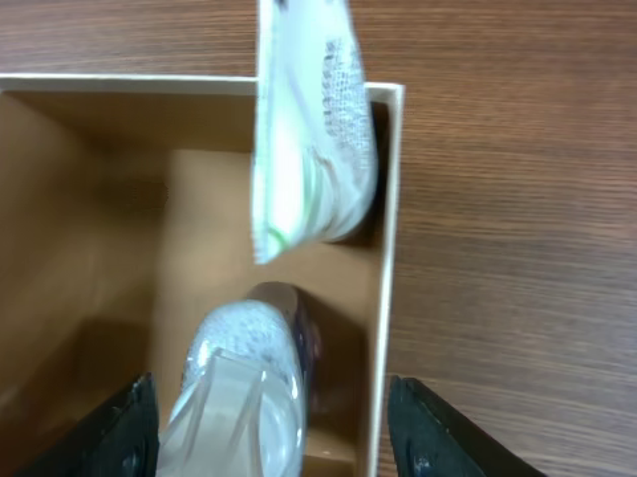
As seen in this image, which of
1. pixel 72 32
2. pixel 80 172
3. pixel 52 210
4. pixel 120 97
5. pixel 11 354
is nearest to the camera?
pixel 120 97

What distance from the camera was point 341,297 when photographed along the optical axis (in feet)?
0.854

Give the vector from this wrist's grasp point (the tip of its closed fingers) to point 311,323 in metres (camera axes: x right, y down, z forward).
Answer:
(0.003, 0.017, 0.166)

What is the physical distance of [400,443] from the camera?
9.0 centimetres

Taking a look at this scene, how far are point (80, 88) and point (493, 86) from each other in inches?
8.89

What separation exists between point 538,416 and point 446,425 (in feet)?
0.712

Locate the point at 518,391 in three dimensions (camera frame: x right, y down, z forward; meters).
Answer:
(0.112, 0.086, 0.250)

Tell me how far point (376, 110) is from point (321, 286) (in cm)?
12.3

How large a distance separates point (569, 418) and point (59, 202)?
0.311 m

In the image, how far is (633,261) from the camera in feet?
0.827

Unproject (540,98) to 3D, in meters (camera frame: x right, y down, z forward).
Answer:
(0.130, -0.082, 0.262)

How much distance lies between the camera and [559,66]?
263 millimetres

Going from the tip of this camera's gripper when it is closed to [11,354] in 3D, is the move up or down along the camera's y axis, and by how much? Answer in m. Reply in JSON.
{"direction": "down", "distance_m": 0.025}

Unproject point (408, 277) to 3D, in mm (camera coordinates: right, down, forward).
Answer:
(52, 23, 259)

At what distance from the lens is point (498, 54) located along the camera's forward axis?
0.266m

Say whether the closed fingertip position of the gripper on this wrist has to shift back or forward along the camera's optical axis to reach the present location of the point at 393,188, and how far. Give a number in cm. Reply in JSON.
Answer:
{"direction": "forward", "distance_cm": 6.5}

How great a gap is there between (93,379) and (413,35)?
0.977 feet

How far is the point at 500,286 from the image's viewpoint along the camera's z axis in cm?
25.5

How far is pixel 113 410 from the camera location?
7.0 centimetres

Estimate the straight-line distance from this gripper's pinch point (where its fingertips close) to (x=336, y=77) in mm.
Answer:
72

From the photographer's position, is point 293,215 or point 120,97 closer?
point 293,215

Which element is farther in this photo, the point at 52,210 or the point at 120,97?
the point at 52,210

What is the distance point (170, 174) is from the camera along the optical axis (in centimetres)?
27.2

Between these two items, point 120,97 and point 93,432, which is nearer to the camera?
point 93,432

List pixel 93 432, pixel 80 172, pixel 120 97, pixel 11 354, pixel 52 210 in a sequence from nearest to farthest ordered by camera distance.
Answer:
pixel 93 432 → pixel 120 97 → pixel 11 354 → pixel 52 210 → pixel 80 172

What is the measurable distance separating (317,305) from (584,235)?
157 millimetres

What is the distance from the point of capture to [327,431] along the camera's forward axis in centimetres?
25.5
